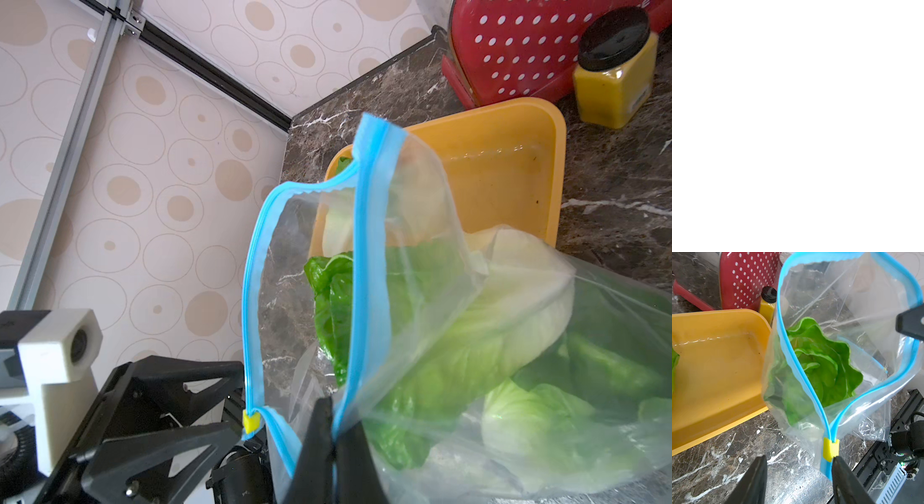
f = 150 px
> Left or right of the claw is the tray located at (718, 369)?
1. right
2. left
2. left
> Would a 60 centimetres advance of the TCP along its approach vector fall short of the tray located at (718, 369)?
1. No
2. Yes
1. No
